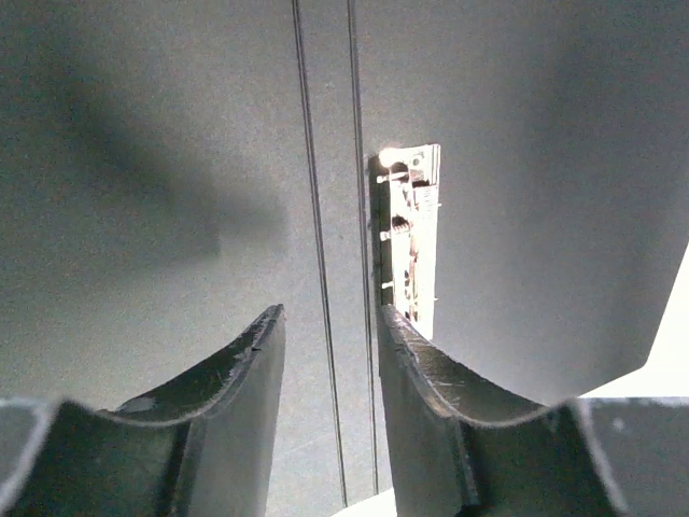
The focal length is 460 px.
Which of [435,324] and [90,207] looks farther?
[435,324]

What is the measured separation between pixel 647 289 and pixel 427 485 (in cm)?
31.0

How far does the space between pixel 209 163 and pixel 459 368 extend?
0.359 feet

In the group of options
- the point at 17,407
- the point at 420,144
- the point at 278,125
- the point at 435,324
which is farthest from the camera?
the point at 435,324

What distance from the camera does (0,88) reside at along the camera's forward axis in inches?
4.95

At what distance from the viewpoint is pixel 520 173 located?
0.734ft

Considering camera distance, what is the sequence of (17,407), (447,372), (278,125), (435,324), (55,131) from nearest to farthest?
1. (17,407)
2. (447,372)
3. (55,131)
4. (278,125)
5. (435,324)

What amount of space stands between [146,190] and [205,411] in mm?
106

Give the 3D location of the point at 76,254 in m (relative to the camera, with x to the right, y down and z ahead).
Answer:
(-0.089, -0.001, 0.151)

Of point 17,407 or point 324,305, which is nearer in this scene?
point 17,407

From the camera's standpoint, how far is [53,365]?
0.16 m

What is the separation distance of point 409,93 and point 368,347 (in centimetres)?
11.7

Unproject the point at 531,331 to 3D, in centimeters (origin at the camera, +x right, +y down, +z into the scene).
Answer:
(11.1, 4.3, 27.8)

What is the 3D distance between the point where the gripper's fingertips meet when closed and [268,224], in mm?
49

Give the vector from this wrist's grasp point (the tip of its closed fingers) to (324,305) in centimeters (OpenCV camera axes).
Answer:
(-0.4, 0.1, 5.4)

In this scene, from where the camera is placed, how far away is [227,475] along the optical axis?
2.84 inches

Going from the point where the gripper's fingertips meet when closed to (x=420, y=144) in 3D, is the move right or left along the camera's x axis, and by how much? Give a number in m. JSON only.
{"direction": "right", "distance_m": 0.036}

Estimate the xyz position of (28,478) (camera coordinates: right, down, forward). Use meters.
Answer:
(-0.022, 0.015, 0.031)

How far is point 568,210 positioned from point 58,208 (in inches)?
9.29

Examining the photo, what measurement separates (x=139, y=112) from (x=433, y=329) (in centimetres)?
16.8

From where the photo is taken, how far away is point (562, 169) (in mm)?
235

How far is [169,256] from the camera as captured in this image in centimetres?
16.5

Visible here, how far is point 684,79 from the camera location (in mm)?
248

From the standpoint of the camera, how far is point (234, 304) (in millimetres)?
184

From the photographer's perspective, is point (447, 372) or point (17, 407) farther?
point (447, 372)

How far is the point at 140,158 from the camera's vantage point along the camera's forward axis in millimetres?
148

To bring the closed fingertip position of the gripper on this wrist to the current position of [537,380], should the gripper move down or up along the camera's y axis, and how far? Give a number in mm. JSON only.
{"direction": "down", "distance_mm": 60}
